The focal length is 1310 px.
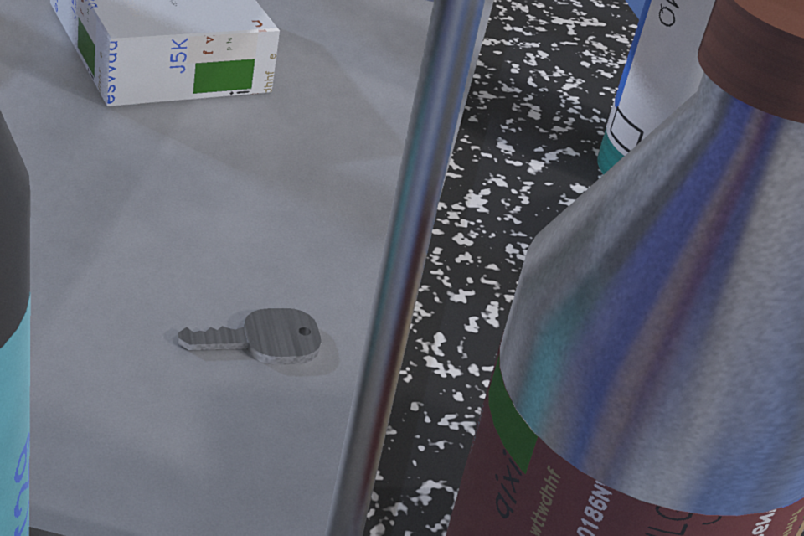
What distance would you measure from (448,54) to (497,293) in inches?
9.12

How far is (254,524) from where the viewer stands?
0.35 meters

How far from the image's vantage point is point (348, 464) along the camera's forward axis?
0.987 ft

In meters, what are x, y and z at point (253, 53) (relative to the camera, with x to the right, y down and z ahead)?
(-0.059, -0.085, 0.520)

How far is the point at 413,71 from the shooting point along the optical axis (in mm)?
573

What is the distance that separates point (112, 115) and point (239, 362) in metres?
0.15

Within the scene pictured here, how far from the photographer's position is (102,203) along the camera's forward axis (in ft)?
1.50

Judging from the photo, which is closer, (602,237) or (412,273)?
(602,237)

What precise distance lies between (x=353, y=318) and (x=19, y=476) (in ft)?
0.60

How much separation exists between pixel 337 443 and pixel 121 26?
0.671 ft

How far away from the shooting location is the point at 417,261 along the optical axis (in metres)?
0.27

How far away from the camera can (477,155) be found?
53.6cm

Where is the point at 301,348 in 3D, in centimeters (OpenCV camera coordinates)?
(-3.1, 2.5, 40.7)

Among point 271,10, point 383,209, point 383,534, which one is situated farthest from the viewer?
point 271,10

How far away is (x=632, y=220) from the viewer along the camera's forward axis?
215 mm

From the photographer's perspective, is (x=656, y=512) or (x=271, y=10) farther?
(x=271, y=10)

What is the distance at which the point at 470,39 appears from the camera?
237 millimetres
